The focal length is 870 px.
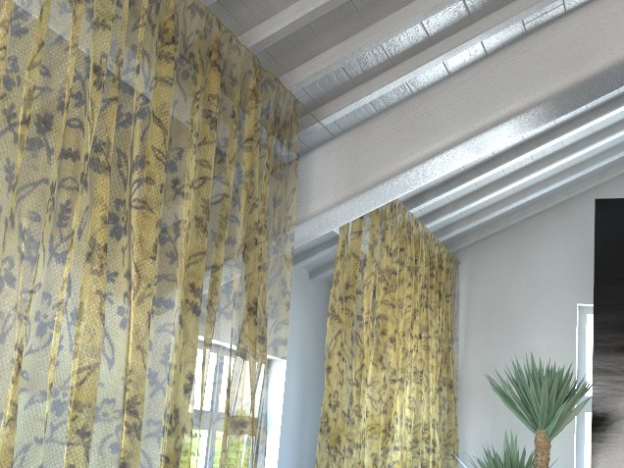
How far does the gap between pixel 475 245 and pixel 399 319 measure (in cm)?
910

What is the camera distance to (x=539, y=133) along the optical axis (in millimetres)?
5628

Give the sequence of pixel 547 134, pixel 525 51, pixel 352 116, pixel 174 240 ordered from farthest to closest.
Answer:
pixel 174 240 > pixel 547 134 > pixel 352 116 > pixel 525 51

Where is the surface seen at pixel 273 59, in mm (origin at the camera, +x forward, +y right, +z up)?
(3794, -170, 761)

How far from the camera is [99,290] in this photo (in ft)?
38.0

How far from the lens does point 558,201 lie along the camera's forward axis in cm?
682

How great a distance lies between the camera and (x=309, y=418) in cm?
645

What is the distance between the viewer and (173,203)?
26.7 feet

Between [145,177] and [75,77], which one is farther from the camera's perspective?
[145,177]

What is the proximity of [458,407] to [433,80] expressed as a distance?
317cm

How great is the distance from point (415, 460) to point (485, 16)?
548 inches

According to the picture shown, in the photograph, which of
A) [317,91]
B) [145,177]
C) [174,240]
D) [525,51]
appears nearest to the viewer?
[525,51]

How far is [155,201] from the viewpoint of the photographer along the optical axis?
11.4 m

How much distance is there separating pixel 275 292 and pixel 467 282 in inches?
110

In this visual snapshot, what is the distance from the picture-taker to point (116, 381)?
23.7 feet

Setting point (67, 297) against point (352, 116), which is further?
point (67, 297)

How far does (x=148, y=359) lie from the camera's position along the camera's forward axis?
7240mm

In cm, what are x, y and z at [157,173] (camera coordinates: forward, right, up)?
(1172, -210, 83)

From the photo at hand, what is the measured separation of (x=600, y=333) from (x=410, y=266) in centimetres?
1266

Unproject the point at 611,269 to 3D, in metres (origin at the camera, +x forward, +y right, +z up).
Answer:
(5.03, 1.67, -0.20)

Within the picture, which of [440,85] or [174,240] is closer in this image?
[440,85]

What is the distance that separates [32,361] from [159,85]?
18.7 ft

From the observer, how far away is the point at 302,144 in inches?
181
